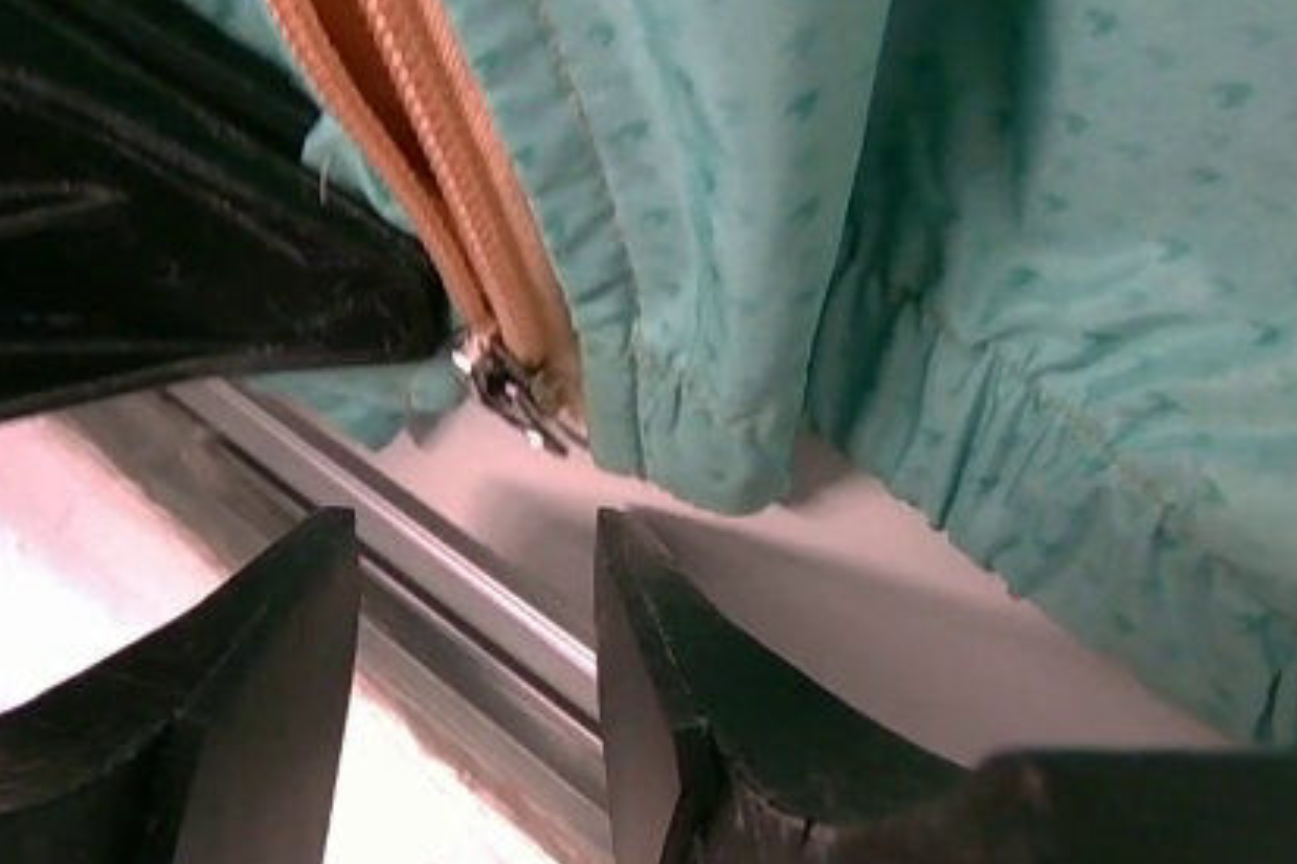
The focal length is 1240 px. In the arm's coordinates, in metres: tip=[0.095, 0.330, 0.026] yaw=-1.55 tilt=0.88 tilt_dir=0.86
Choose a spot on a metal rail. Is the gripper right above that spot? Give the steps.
Metal rail: pixel (431, 582)
Going straight down, the gripper lands at: (533, 513)
Error right in the picture ≈ -0.018 m
Error up in the picture ≈ -0.016 m
Picture right, in the arm's axes = (cos(yaw), sin(yaw)) = (cos(-1.55), sin(-1.55)) = (0.021, -1.000)
Picture up, in the arm's axes = (-sin(yaw), cos(yaw)) = (1.000, 0.021)
Move = error right * picture right + error up * picture up = -0.018 * (0.021, -1.000) + (-0.016) * (1.000, 0.021) = (-0.016, 0.018) m
New position = tip + move = (0.095, 0.330) + (-0.016, 0.018) = (0.079, 0.348) m
Length of the move = sqrt((-0.016)^2 + 0.018^2) = 0.024 m
Lined up (within 0.02 m)? 0.024 >= 0.02, so no
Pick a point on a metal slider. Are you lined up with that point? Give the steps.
Metal slider: pixel (513, 388)
Going straight down, the gripper lands at: (533, 513)
Error right in the picture ≈ 0.009 m
Error up in the picture ≈ 0.023 m
Picture right, in the arm's axes = (cos(yaw), sin(yaw)) = (cos(-1.55), sin(-1.55)) = (0.021, -1.000)
Picture up, in the arm's axes = (-sin(yaw), cos(yaw)) = (1.000, 0.021)
Move = error right * picture right + error up * picture up = 0.009 * (0.021, -1.000) + 0.023 * (1.000, 0.021) = (0.023, -0.009) m
New position = tip + move = (0.095, 0.330) + (0.023, -0.009) = (0.118, 0.321) m
Length of the move = sqrt(0.023^2 + (-0.009)^2) = 0.025 m
Lined up (within 0.02 m)? 0.025 >= 0.02, so no
